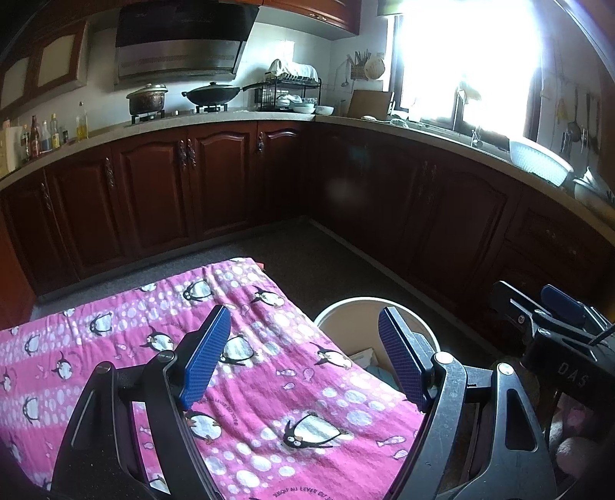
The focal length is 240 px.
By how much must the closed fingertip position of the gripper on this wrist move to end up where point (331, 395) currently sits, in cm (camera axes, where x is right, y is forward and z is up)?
(2.9, 9.3, -12.1)

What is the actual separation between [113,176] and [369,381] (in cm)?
125.5

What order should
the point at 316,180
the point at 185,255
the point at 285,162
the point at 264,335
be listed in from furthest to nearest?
the point at 316,180, the point at 285,162, the point at 185,255, the point at 264,335

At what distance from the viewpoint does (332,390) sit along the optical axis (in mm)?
228

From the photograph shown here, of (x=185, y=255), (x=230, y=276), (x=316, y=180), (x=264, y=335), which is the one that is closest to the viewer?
(x=264, y=335)

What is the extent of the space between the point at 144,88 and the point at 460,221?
1.68 meters

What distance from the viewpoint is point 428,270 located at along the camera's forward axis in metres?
1.04

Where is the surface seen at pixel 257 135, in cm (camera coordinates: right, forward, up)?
(-26.2, 120.2, 65.1)

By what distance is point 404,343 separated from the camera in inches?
3.42

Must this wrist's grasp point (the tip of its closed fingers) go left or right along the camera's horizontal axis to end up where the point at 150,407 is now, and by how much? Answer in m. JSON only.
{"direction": "left", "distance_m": 0.046}

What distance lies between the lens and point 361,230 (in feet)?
4.42

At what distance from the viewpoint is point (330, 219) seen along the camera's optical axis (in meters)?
1.53

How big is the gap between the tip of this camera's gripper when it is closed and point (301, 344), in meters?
0.18

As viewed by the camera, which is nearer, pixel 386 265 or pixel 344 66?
pixel 386 265

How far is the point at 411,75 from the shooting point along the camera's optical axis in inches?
50.54

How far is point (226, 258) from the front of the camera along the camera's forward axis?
132.9cm

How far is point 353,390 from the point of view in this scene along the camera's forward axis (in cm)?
22.5

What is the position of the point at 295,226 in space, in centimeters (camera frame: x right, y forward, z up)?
(-6.7, 169.8, 18.5)

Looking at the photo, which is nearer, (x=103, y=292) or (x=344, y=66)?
(x=103, y=292)

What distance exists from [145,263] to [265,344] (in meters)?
1.21

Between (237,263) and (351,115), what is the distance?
176.1 cm

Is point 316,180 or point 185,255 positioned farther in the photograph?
point 316,180

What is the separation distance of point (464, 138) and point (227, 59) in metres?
1.67

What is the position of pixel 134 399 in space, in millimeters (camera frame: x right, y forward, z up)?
(-61, 56, -53)

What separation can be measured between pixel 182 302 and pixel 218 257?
3.394 ft

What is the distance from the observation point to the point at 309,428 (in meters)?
0.19

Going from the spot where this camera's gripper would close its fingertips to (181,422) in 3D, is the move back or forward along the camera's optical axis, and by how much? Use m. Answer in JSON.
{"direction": "back", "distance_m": 0.082}
